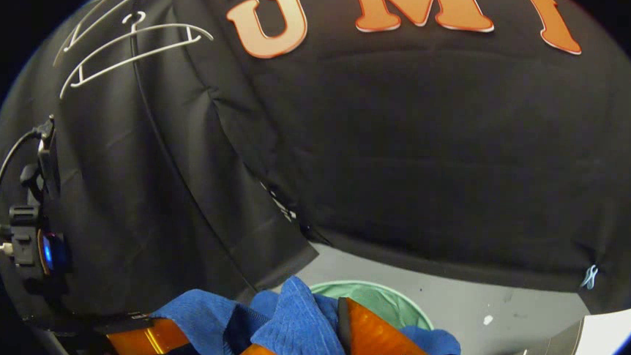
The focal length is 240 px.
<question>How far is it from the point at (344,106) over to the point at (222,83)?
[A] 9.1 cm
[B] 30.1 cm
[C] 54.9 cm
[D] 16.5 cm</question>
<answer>[C] 54.9 cm</answer>
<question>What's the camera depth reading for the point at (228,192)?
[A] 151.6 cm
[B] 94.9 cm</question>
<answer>[B] 94.9 cm</answer>
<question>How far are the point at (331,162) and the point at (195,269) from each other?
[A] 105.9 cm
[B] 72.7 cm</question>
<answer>[B] 72.7 cm</answer>
